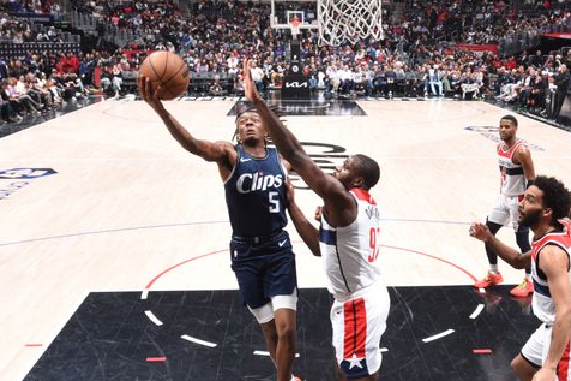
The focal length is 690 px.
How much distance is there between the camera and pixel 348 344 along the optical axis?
11.0ft

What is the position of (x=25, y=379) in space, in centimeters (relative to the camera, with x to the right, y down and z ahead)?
(-182, 133, 495)

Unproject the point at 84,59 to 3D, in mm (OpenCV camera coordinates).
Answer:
(-7670, -4999, 27607)

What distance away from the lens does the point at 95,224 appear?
8994 millimetres

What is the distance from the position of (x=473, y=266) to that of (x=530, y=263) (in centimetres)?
372

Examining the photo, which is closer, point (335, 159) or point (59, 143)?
point (335, 159)

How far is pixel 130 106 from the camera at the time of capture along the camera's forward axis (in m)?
22.3

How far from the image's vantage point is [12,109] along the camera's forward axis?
60.6 ft

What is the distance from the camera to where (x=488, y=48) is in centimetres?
3248

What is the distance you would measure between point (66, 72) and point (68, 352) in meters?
22.4

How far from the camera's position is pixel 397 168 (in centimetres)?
1230

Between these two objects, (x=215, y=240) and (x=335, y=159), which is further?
(x=335, y=159)

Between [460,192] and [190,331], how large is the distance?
19.8ft

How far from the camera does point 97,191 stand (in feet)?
35.5

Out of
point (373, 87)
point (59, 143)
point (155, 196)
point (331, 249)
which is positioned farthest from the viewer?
point (373, 87)

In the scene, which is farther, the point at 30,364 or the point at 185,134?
the point at 30,364

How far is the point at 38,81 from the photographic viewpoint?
70.6 ft

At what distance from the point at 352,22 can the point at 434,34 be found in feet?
73.8

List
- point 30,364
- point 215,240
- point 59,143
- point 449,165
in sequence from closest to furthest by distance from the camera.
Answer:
point 30,364, point 215,240, point 449,165, point 59,143

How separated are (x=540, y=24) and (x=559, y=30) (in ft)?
4.42

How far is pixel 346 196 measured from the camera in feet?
10.5

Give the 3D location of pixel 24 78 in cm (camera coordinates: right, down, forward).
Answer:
(-748, -319, 2084)

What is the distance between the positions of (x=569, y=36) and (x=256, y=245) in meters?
29.0
